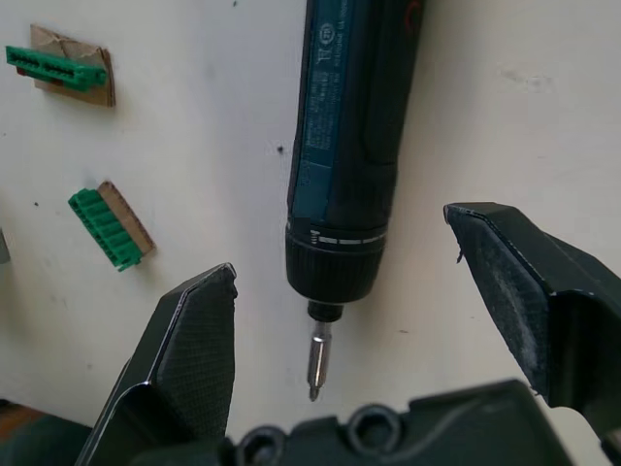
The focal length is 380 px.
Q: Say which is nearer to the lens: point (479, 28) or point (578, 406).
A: Point (578, 406)
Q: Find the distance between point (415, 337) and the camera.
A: 0.166m
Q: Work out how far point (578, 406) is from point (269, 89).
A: 0.138m
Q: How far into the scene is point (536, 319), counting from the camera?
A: 0.065m
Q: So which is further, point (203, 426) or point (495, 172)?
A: Point (495, 172)
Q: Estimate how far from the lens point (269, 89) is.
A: 0.151m
